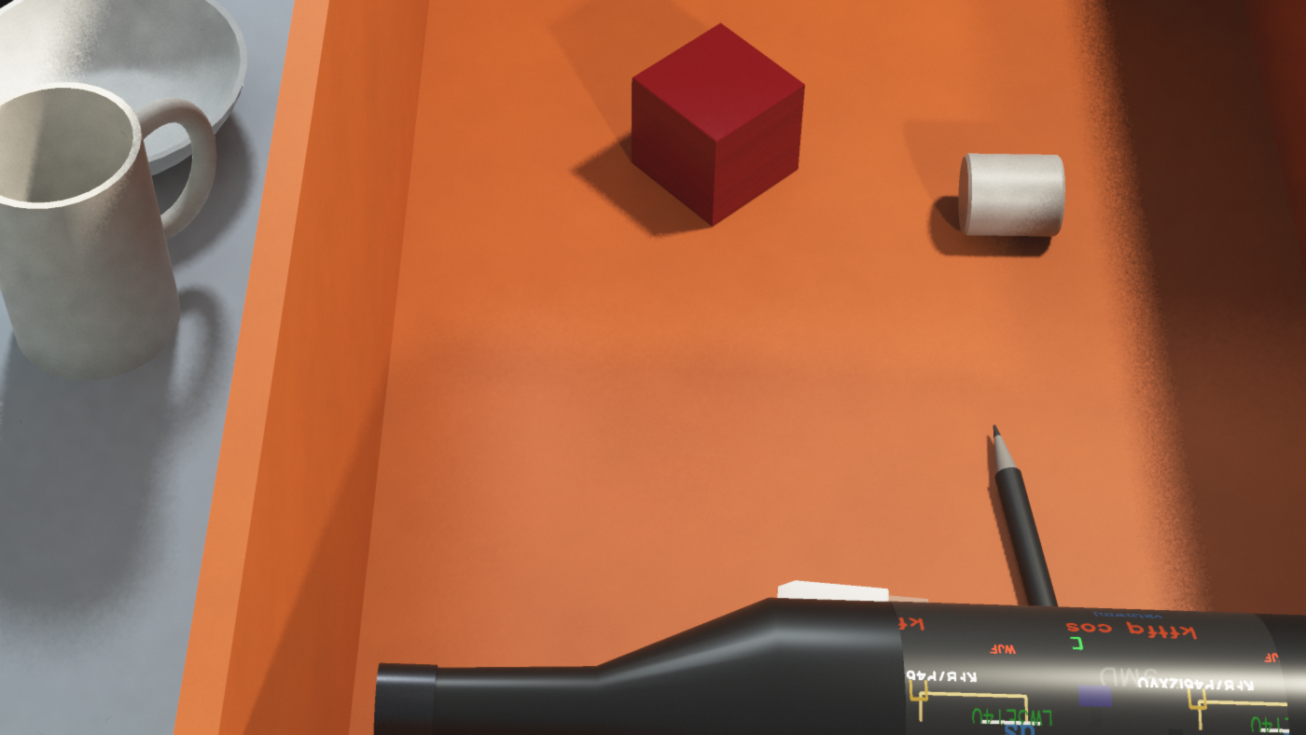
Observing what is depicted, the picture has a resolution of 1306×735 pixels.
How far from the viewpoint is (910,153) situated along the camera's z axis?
100.8 cm

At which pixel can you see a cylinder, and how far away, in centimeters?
[1011,195], 95.2 centimeters

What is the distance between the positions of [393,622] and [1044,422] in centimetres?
26.8

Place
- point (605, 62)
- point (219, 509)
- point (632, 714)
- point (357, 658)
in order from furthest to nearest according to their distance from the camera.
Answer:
point (605, 62)
point (357, 658)
point (632, 714)
point (219, 509)

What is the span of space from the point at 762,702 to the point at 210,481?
31.9cm

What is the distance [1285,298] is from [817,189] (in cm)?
20.0

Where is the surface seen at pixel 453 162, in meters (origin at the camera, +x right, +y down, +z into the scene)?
(-0.086, -0.089, 1.002)

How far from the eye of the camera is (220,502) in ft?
2.024

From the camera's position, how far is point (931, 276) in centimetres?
96.2

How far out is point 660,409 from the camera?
0.916m

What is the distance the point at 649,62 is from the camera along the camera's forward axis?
1044 millimetres

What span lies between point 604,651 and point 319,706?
0.132 metres

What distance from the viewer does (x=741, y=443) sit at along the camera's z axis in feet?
2.970

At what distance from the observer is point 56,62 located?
1.032 metres

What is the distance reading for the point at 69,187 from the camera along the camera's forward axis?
93.2 cm

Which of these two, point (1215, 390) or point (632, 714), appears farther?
point (1215, 390)

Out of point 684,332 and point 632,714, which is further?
point 684,332

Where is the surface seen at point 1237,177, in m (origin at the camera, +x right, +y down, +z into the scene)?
(0.253, -0.082, 1.001)

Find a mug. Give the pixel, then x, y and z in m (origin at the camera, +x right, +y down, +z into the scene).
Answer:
(95,242), at (-0.210, -0.047, 0.871)
